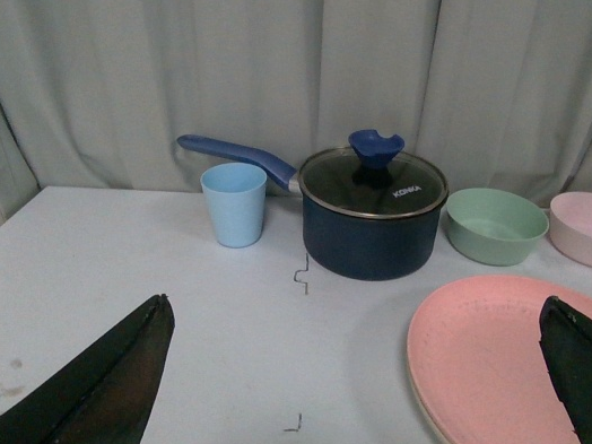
In the direction the gripper is pointing, how far off is the blue cup? [inches] Answer in a sentence.
Answer:
Along the tool axis, the blue cup sits beyond the tool tip by 14.6in.
Can you tell me how I should move the hand, sideways, vertically and forward or back, to get to the pink plate at 478,370? [inches] Answer in a sentence.
Answer:
Seen from the gripper's frame, the fingertips reach the pink plate at 478,370 by moving 5.5in to the right, 9.8in down and 7.3in forward.
The blue cup sideways from the fingers: how far? [inches] Answer in a sentence.
Answer:
The sideways correction needed to align the end effector with the blue cup is 3.3in to the left.
